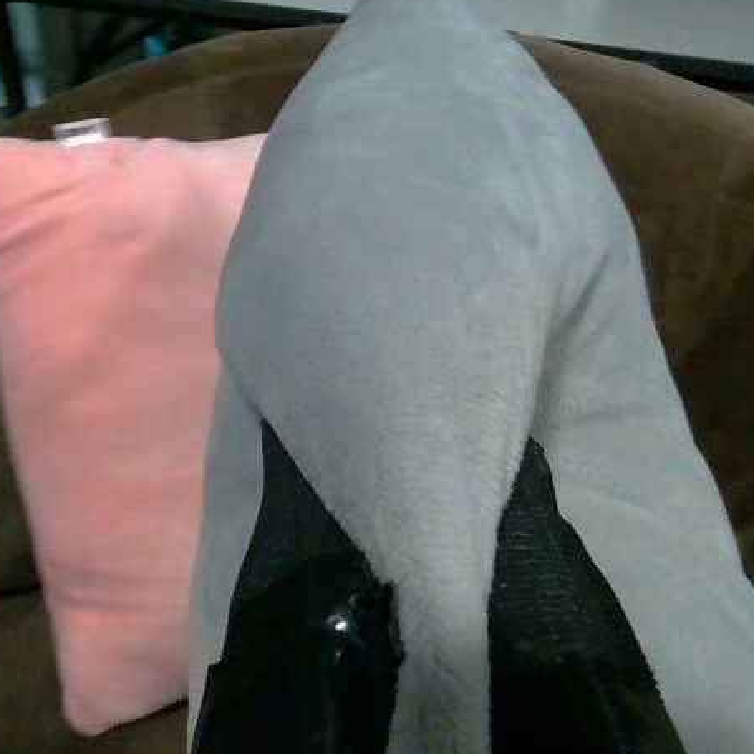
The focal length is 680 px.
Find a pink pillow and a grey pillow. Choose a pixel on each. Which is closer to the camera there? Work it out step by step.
Pink pillow: pixel (95, 242), depth ≈ 40.9 cm
Grey pillow: pixel (435, 307), depth ≈ 6.9 cm
Depths: 6.9 < 40.9
Answer: grey pillow
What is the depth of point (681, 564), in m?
0.114
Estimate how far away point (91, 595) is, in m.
0.431
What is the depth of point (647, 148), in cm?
51.3
